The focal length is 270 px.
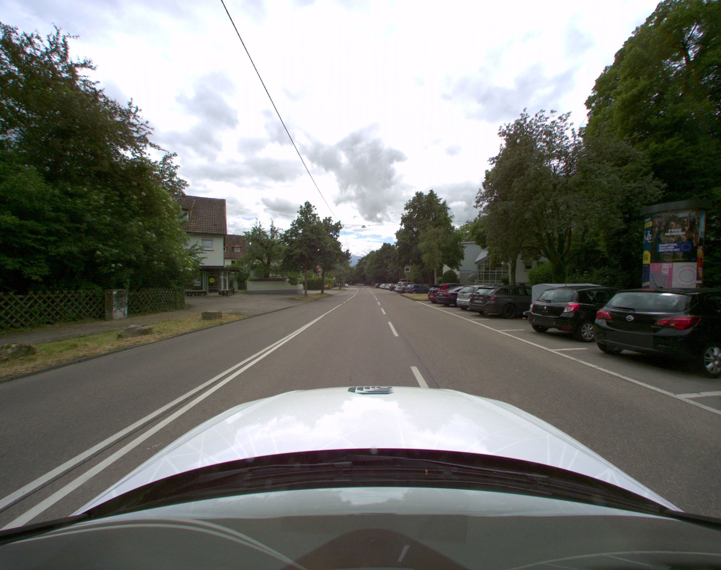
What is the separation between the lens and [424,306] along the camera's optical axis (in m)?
17.7

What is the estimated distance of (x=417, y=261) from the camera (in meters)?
43.7

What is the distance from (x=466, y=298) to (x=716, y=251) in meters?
11.6

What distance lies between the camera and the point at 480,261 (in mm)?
43827

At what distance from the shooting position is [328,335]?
818cm

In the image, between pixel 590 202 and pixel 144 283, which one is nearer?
pixel 590 202

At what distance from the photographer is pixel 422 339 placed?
7274mm

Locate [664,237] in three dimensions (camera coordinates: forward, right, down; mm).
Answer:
(8963, 10308, -1588)

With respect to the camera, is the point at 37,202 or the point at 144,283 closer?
the point at 37,202

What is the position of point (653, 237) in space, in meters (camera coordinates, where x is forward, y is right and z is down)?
(9.23, 10.21, -1.63)

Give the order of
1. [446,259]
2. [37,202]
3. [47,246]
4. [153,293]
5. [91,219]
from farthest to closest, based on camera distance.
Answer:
[446,259]
[153,293]
[91,219]
[47,246]
[37,202]

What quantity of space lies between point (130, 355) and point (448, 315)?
1121cm

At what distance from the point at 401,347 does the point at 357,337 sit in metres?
1.77

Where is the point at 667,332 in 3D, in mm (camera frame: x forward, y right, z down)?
(4584, 5317, 817)

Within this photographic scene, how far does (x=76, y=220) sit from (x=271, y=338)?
8.90m

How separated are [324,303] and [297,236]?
856 cm

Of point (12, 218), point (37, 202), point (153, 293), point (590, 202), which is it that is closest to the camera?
point (12, 218)

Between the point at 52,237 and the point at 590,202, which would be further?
the point at 590,202

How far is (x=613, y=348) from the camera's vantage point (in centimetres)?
584

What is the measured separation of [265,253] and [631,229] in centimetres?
3518

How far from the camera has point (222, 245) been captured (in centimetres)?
2757

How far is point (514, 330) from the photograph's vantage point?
8664mm

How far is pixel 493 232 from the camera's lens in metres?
14.5
